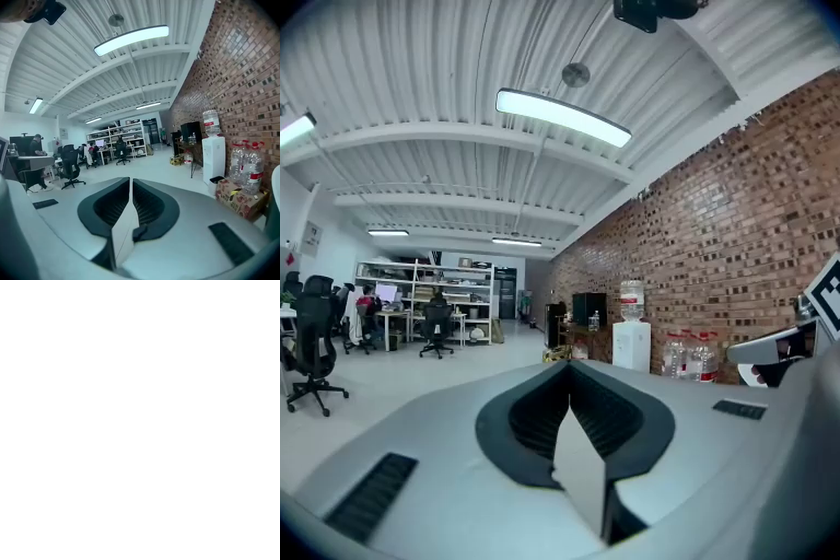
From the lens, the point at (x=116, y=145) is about 3.4 metres away.
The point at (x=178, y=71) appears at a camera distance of 2.1 metres.
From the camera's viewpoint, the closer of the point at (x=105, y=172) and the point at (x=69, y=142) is the point at (x=105, y=172).
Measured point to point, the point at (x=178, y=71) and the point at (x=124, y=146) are 3.4 metres apart.
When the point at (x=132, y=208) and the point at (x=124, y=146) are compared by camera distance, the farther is the point at (x=124, y=146).
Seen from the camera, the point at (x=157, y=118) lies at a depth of 5.4 metres.
